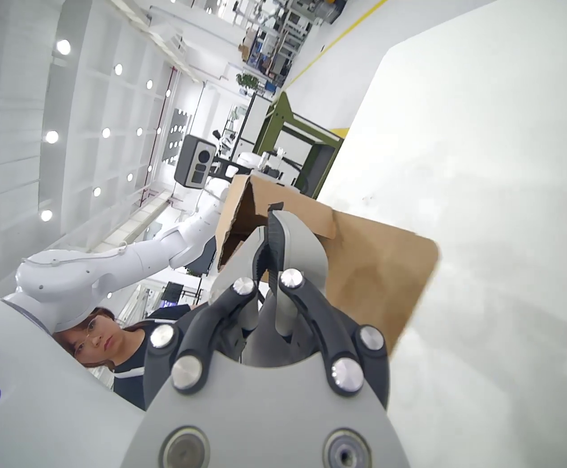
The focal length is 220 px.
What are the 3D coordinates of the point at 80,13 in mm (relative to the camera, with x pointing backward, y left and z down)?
(-2764, 3306, -3614)

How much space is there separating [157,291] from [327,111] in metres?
4.36

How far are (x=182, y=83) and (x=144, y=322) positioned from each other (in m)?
7.00

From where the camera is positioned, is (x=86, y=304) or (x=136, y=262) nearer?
(x=86, y=304)

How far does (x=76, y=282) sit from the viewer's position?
0.35 metres

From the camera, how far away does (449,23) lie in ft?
1.09

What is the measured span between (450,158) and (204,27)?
20.550 ft

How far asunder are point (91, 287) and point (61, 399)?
0.741ft

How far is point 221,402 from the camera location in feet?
0.17

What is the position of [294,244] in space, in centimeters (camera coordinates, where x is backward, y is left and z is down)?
(-10.2, -0.4, 0.5)

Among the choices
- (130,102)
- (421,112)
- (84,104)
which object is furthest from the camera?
(130,102)

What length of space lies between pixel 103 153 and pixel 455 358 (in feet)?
20.27

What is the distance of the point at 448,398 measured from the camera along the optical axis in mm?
222

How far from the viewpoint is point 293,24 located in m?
4.14

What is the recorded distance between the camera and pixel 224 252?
203 mm

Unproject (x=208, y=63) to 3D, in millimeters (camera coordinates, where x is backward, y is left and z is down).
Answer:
(-5319, 2029, -4558)

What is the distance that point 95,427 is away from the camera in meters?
0.21

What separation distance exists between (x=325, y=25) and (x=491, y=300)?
521.0cm

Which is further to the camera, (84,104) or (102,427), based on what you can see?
(84,104)

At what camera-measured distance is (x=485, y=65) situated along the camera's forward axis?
265 millimetres

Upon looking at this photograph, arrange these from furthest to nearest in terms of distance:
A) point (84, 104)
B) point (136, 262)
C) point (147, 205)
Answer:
point (147, 205), point (84, 104), point (136, 262)

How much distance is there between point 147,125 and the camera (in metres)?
5.37

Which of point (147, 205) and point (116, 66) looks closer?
point (116, 66)
